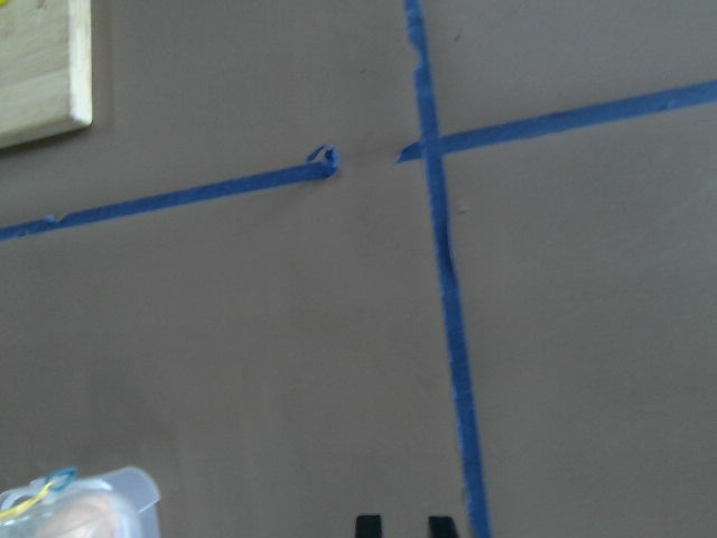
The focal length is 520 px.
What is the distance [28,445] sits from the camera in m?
0.354

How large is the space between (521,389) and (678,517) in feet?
0.279

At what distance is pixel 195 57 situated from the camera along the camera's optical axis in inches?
13.15

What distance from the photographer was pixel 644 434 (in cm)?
23.7

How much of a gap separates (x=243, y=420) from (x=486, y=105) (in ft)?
0.730

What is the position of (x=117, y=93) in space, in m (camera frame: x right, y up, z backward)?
(-0.165, 0.118, -0.353)

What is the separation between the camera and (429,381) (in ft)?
0.886

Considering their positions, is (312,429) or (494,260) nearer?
(494,260)

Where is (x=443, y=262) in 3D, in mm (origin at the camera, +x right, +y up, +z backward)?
(44, 2, -273)

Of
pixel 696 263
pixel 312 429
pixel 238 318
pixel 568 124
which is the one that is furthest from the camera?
pixel 238 318

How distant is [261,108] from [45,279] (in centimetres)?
19.6

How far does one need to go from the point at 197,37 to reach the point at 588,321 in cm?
29.0

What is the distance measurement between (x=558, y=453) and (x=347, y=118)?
0.208m

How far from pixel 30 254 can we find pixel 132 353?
11.4 cm

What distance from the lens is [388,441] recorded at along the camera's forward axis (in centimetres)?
27.5

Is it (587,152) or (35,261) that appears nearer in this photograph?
(587,152)

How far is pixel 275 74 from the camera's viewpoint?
31.4 cm

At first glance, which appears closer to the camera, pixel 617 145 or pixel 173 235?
pixel 617 145

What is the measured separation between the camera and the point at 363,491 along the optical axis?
0.277 meters

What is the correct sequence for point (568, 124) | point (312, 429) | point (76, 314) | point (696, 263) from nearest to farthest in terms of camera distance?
point (696, 263) < point (568, 124) < point (312, 429) < point (76, 314)

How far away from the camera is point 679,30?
24.6cm

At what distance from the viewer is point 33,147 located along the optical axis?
0.374 meters

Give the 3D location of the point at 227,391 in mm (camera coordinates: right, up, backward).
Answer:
(-78, -74, -308)
